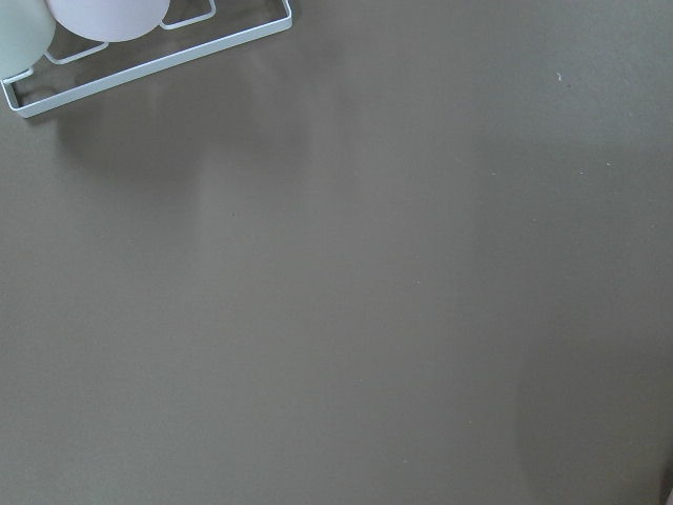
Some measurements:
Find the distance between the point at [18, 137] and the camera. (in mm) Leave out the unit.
378
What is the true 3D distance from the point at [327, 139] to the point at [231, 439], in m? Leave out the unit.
0.243
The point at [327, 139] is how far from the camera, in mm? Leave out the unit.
395
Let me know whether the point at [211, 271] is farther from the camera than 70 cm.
Nope.
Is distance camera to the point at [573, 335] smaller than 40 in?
Yep.
